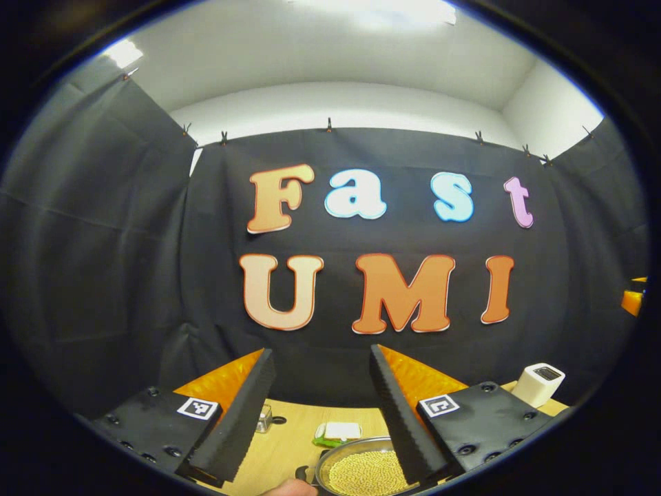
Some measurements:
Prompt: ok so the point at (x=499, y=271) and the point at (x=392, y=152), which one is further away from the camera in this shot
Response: point at (x=392, y=152)

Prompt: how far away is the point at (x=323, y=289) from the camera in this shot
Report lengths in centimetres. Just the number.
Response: 72.6

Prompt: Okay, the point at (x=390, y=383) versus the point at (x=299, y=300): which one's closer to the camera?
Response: point at (x=390, y=383)

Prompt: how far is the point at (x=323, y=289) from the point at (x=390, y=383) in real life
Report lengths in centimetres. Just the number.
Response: 64.0

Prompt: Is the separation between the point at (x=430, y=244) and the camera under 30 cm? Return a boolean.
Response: false

